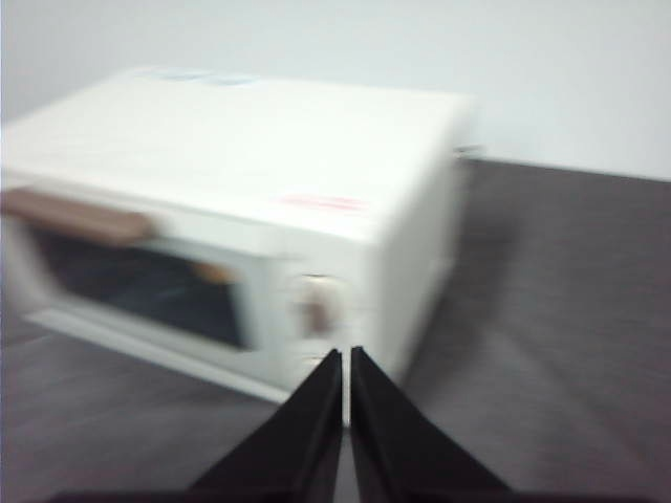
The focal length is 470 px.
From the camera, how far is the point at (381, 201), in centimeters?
Roughly 26.9 cm from the viewpoint.
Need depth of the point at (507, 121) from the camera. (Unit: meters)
It's roughly 0.670 m from the lens.
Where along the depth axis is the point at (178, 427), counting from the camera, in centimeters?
Depth: 39.4 cm.
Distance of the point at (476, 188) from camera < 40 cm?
no
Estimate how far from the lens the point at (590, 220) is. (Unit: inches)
23.2 in.
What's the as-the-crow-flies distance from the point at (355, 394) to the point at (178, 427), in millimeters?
roughly 342 mm
